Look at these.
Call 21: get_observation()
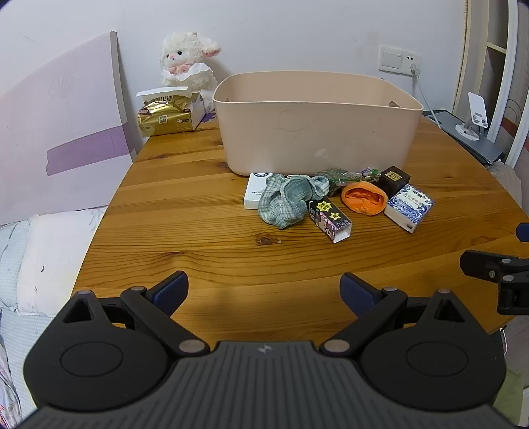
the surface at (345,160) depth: 32.1 centimeters
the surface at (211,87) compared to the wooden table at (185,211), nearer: the wooden table at (185,211)
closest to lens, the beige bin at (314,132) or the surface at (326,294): the surface at (326,294)
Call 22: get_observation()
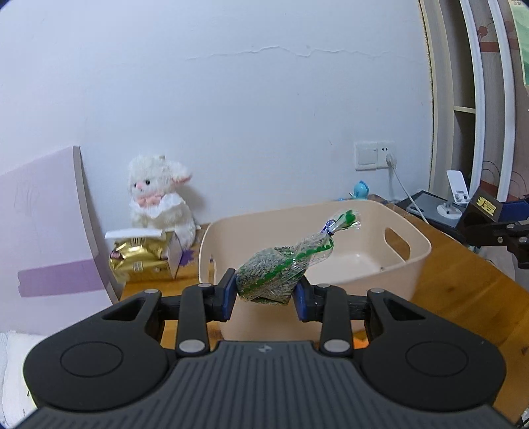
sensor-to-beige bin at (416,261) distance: 25.0 centimeters
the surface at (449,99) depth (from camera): 72.0 centimeters
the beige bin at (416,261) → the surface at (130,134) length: 65.7 centimeters
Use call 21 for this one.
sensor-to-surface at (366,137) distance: 29.1 centimeters
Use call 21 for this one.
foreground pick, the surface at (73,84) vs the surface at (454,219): the surface at (454,219)
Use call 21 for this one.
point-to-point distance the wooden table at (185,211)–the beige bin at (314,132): 19.6 centimeters
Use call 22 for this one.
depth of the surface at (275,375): 4.9 centimeters
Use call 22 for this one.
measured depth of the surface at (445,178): 85.8 centimeters
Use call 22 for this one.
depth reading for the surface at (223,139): 61.6 centimeters
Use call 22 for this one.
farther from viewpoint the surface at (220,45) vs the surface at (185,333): the surface at (220,45)
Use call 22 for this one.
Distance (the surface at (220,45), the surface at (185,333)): 66.0 centimeters
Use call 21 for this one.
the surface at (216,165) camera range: 39.8 centimeters
